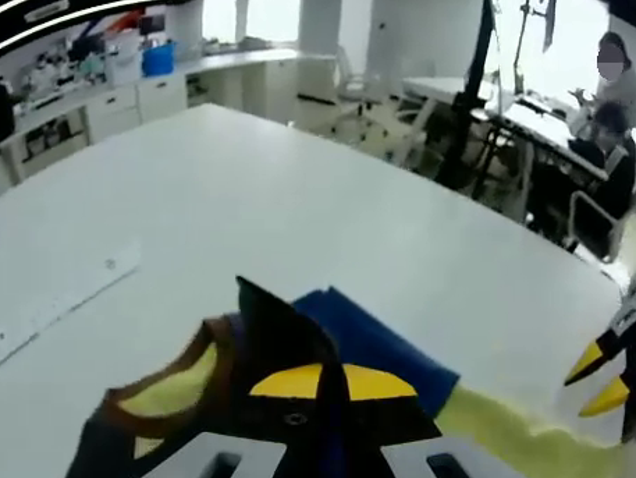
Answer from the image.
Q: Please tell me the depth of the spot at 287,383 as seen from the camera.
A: 3.7 inches
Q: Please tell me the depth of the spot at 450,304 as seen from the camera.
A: 11.0 inches
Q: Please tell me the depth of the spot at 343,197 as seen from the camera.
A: 16.8 inches
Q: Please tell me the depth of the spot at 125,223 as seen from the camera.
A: 14.2 inches
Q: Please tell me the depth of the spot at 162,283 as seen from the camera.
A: 11.2 inches
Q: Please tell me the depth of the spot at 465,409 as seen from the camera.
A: 7.3 inches
